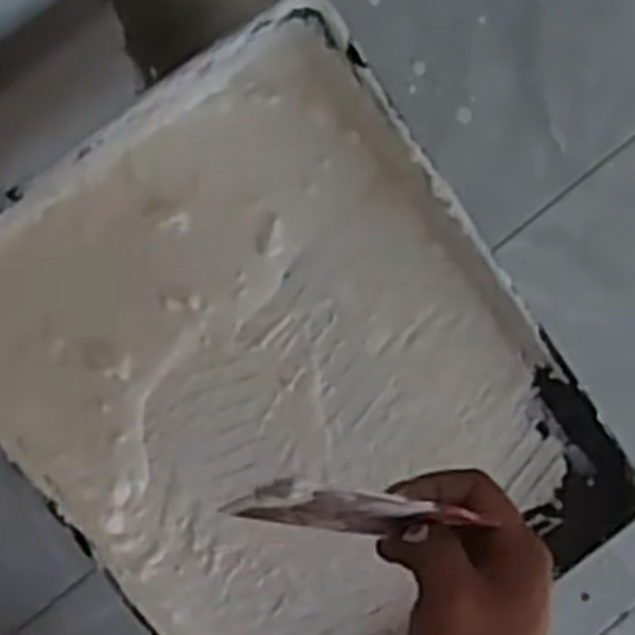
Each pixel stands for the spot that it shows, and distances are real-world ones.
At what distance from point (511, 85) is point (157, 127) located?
59.0 cm

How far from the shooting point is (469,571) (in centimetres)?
45.1

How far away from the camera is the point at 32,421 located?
0.62 metres

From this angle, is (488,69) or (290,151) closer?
(290,151)

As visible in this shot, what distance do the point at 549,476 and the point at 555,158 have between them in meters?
0.55

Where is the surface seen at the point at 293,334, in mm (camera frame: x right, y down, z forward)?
(-14, 10, 642)

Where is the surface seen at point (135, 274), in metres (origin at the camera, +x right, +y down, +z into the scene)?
(-0.103, -0.024, 0.628)

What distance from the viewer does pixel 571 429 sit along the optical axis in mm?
640

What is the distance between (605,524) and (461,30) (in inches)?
25.53

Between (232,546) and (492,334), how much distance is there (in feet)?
0.65

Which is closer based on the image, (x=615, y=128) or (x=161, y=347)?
(x=161, y=347)

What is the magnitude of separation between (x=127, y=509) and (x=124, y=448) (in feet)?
0.12

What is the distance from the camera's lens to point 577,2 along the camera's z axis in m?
1.13

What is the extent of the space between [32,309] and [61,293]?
18 millimetres

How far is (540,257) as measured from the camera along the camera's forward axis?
43.96 inches

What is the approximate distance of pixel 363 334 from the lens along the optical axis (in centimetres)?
64.3

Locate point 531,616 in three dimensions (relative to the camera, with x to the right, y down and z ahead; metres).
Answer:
(0.091, 0.127, 0.454)

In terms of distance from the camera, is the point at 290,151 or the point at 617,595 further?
the point at 617,595

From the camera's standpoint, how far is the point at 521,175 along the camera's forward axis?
112.1 cm

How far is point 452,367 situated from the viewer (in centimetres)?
64.5

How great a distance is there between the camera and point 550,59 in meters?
1.13
